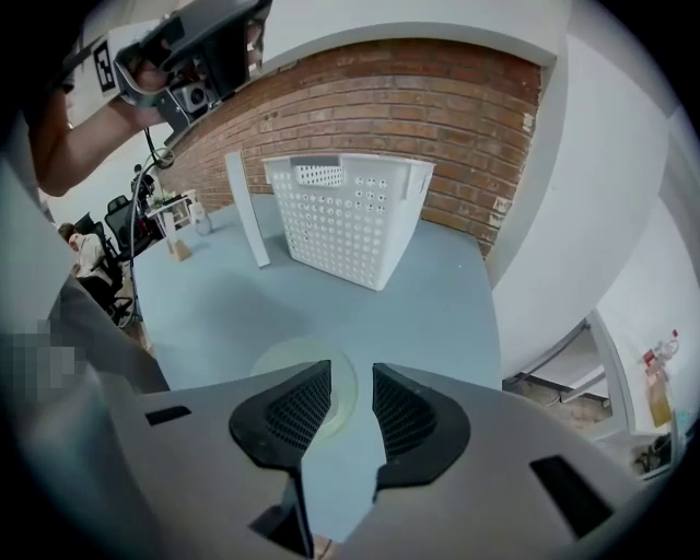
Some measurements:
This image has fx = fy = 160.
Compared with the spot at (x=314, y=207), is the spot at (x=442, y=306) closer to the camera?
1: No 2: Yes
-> 1
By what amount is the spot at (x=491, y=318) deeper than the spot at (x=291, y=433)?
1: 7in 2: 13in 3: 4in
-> 1
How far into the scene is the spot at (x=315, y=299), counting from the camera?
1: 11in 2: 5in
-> 1
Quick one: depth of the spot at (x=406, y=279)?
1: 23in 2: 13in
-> 2
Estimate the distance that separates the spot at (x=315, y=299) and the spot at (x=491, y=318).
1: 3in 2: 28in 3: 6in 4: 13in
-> 4
